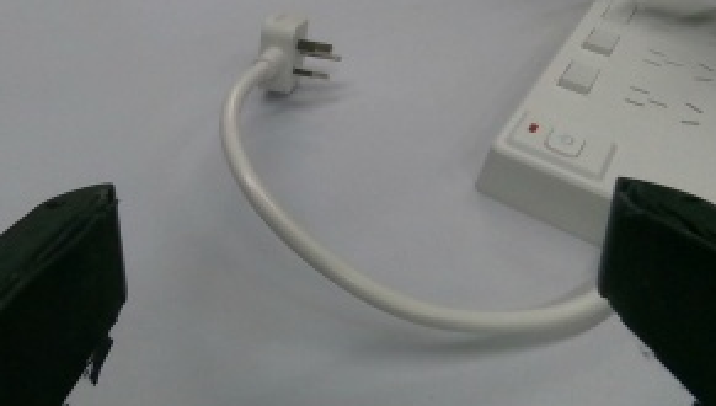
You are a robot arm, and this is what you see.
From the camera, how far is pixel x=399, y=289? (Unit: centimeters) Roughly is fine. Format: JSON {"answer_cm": 20}
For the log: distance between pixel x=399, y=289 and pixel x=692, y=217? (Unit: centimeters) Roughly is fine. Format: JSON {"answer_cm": 13}
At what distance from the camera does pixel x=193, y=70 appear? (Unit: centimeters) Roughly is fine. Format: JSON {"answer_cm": 28}
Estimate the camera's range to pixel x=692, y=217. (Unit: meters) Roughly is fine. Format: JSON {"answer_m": 0.08}
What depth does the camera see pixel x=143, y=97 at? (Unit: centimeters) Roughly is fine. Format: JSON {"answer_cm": 26}
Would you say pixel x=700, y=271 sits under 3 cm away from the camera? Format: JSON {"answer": false}
